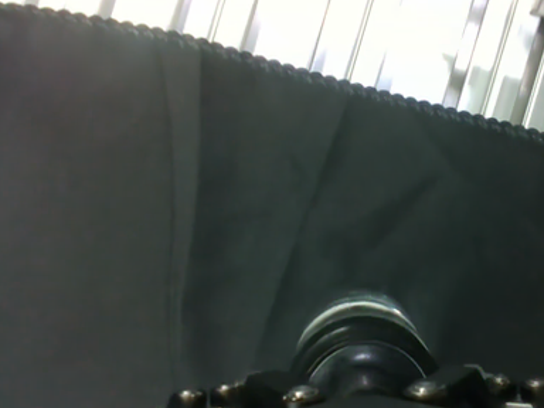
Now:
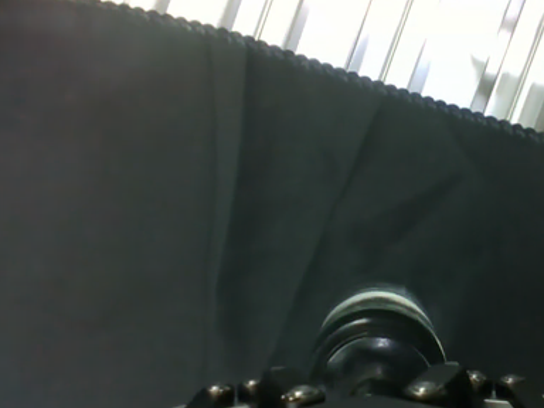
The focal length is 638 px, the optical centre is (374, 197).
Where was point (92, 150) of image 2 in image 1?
[36, 170]
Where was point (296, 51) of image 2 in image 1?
[254, 52]
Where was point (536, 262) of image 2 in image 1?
[520, 262]
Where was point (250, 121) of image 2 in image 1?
[208, 129]
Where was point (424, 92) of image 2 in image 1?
[392, 90]
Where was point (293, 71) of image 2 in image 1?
[252, 73]
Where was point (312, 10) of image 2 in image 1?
[269, 8]
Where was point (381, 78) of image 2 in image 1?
[347, 77]
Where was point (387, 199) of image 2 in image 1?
[360, 204]
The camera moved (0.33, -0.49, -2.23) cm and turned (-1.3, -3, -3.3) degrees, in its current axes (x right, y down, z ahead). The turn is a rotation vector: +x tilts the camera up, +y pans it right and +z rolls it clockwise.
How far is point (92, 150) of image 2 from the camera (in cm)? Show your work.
Same point in image 1: (36, 170)
Lens distortion: small
Corrected for the turn = (36, 170) rotated by (1.3, 3, 3.3) degrees = (80, 138)
Disparity in x = 80 − 92 = -12 px
Pixels from centre = 80 − 374 = -294 px
Depth = (focal length × move right − pixels from centre × move ahead) ÷ disparity = (638 × 0.33 − (-294) × (-2.23)) ÷ (-12) = (210.54 − 655.62) ÷ (-12) = -445.08 ÷ (-12) = 37.1 cm
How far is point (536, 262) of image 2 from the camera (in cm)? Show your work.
Same point in image 1: (520, 262)
Lens distortion: small
Corrected for the turn = (520, 262) rotated by (1.3, 3, 3.3) degrees = (552, 258)
Disparity in x = 552 − 536 = 16 px
Pixels from centre = 552 − 374 = 178 px
Depth = (focal length × move right − pixels from centre × move ahead) ÷ disparity = (638 × 0.33 − 178 × (-2.23)) ÷ 16 = (210.54 − (-396.94)) ÷ 16 = 607.48 ÷ 16 = 38.0 cm
